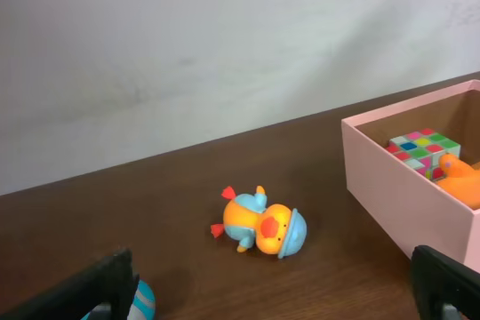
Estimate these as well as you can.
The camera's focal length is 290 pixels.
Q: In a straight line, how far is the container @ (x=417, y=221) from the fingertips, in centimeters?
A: 19.6 cm
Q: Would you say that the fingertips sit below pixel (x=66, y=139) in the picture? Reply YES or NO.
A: YES
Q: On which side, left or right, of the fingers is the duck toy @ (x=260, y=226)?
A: left
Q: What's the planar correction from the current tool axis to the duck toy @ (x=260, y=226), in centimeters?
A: left: 1.5 cm and down: 12.0 cm
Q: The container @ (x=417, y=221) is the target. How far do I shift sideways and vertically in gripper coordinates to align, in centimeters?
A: right: 12.2 cm and down: 8.4 cm
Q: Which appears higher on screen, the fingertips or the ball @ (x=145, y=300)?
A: the fingertips
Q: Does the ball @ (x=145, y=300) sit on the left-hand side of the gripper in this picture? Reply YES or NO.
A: YES
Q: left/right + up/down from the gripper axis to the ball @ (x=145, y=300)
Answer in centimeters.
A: left: 11.7 cm and down: 15.5 cm
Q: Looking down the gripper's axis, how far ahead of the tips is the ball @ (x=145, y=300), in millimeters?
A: 105 mm
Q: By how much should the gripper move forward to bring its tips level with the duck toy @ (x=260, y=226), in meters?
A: 0.168 m
